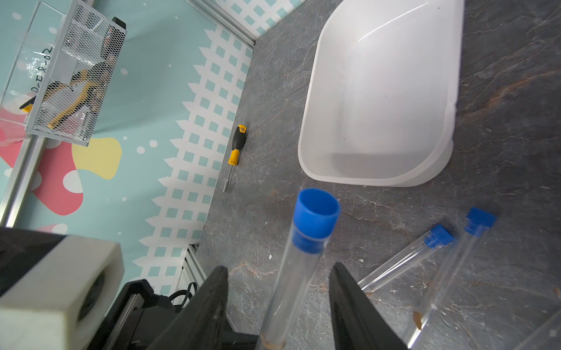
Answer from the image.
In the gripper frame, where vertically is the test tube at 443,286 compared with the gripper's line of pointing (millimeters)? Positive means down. 80
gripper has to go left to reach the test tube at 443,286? no
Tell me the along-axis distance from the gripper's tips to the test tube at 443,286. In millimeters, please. 54
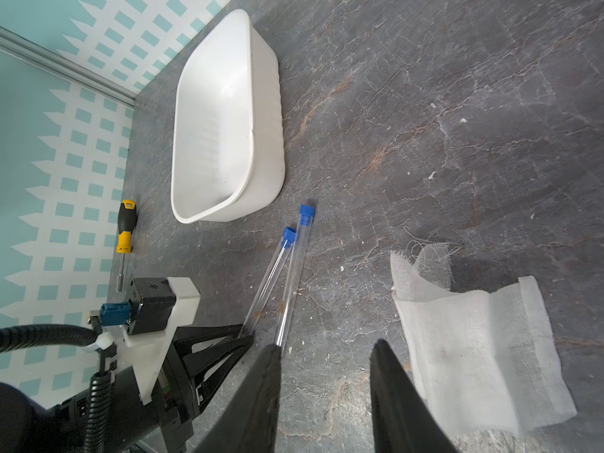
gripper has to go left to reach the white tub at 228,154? yes
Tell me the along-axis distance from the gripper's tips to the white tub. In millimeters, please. 329
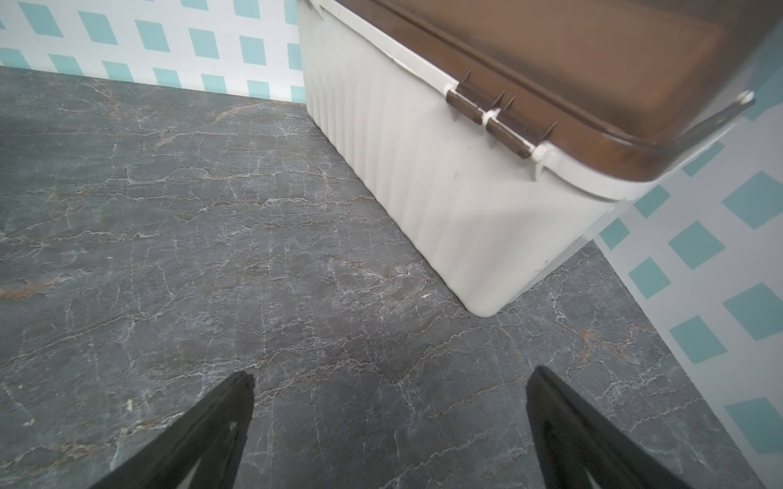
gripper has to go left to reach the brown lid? no
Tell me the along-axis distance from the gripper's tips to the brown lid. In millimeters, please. 56
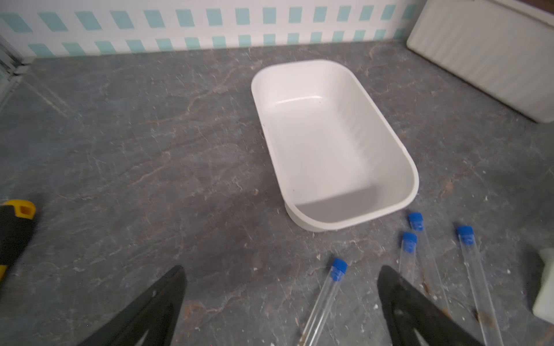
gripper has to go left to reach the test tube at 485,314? no
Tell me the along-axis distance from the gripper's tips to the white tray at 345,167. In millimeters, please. 199
